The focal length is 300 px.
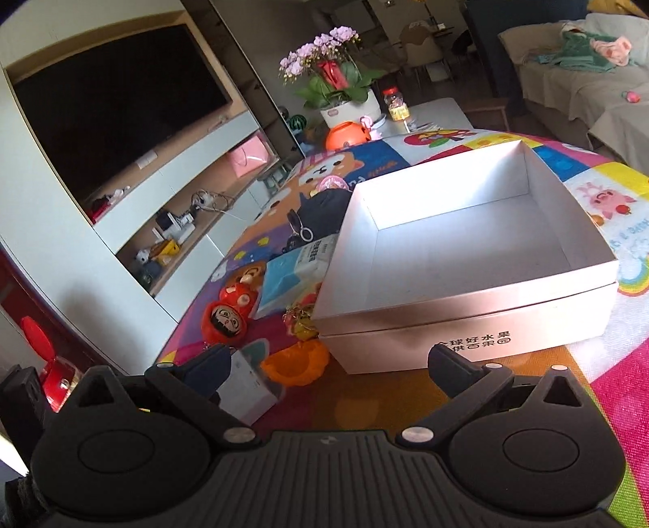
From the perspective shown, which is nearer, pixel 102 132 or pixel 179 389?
pixel 179 389

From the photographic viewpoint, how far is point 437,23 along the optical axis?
2.659 m

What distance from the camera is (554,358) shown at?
154 millimetres

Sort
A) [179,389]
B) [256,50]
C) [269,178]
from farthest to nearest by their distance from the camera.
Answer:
[256,50], [269,178], [179,389]

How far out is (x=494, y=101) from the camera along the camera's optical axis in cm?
140.2

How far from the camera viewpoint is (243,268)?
1.471 feet

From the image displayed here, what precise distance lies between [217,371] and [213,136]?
2.275 m

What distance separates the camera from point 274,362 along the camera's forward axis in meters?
0.234

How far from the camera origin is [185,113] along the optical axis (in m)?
1.816

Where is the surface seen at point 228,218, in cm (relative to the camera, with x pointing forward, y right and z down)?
(198.6, -68.9, -38.2)

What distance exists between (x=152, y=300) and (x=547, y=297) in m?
1.746

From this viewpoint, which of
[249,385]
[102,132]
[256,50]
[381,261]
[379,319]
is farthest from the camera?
[256,50]

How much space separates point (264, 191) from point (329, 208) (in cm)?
210.4

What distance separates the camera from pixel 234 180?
7.936ft

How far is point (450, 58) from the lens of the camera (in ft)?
9.728

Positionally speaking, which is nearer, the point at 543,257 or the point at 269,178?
the point at 543,257

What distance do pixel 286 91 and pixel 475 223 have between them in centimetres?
331.6

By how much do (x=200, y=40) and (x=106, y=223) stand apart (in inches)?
70.42

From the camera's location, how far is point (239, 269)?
449mm

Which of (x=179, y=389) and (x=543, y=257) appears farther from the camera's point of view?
(x=543, y=257)

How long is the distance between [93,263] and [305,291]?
1.511 m

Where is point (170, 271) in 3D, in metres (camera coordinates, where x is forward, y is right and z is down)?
(1.589, -0.920, -0.011)

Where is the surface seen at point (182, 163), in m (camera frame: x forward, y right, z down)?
(1.738, -0.965, -0.725)
